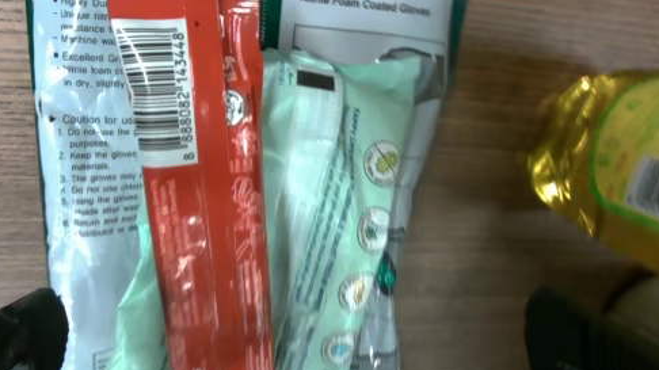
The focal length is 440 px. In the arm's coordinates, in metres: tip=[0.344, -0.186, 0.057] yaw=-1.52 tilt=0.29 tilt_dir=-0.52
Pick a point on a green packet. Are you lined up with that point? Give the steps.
Green packet: at (336, 106)
Going straight down, the gripper lands at: (276, 254)
Offset right in the picture ≈ 0.016 m
Offset up in the picture ≈ 0.041 m
Picture right, in the arm's axes = (cos(yaw), sin(yaw)) = (cos(-1.52), sin(-1.52)) = (0.051, -0.999)
Picture up, in the arm's axes = (-sin(yaw), cos(yaw)) = (0.999, 0.051)
Move = offset right · picture right + offset up · picture up = 0.016 · (0.051, -0.999) + 0.041 · (0.999, 0.051) = (0.042, -0.014) m
New position = tip + move = (0.344, -0.186) + (0.042, -0.014) = (0.386, -0.200) m
Length of the move = √(0.042² + (-0.014)²) = 0.044 m
Lined up (within 0.02 m)? 0.044 ≥ 0.02, so no
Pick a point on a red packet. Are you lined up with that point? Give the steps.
Red packet: at (164, 15)
Going straight down, the gripper lands at: (276, 254)
Offset right in the picture ≈ -0.026 m
Offset up in the picture ≈ 0.062 m
Picture right, in the arm's axes = (cos(yaw), sin(yaw)) = (cos(-1.52), sin(-1.52)) = (0.051, -0.999)
Picture up, in the arm's axes = (-sin(yaw), cos(yaw)) = (0.999, 0.051)
Move = offset right · picture right + offset up · picture up = -0.026 · (0.051, -0.999) + 0.062 · (0.999, 0.051) = (0.061, 0.029) m
New position = tip + move = (0.344, -0.186) + (0.061, 0.029) = (0.405, -0.157) m
Length of the move = √(0.061² + 0.029²) = 0.068 m
Lined up (within 0.02 m)? 0.068 ≥ 0.02, so no
